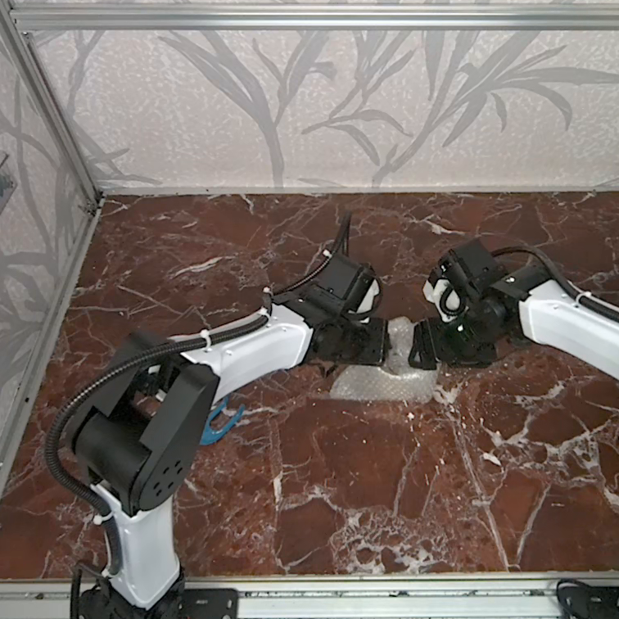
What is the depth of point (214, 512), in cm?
84.0
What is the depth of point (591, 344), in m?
0.58
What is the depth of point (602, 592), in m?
0.77
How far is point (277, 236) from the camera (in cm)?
116.4
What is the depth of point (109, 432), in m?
0.51
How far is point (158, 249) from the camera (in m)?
1.14
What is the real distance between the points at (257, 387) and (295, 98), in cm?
52.0
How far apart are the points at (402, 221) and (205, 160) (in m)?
0.41
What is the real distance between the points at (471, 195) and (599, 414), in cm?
48.7
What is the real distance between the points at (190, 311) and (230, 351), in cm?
51.9
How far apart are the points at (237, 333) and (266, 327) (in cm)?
4.2
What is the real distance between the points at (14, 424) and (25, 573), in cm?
25.3
